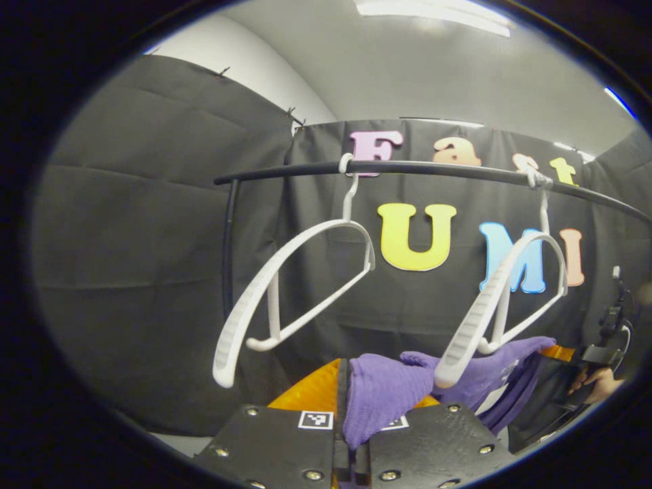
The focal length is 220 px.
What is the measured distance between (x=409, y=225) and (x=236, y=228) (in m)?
0.766

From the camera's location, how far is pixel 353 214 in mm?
982

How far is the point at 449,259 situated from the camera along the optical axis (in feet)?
2.492

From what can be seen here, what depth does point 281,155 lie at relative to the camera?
1153 mm

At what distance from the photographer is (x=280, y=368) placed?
0.968 meters

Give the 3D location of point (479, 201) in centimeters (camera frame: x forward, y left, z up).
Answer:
(77.1, -67.2, 22.4)

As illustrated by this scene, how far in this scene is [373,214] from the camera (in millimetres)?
947

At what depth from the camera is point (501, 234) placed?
681 millimetres

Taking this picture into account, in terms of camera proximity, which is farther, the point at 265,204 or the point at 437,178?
the point at 265,204

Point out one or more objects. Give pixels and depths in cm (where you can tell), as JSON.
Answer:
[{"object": "purple garment", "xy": [388, 390]}, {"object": "black rail", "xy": [442, 168], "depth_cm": 21.8}]

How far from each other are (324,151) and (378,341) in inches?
43.65

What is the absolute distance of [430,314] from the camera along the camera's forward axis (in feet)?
2.317

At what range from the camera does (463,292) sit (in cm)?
68.9

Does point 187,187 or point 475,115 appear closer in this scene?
point 187,187

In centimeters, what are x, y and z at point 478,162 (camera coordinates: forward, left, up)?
(79.9, -73.2, 46.6)

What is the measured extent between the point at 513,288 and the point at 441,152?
81.0cm

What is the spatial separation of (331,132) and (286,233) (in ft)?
2.417

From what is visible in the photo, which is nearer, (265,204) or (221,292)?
(221,292)
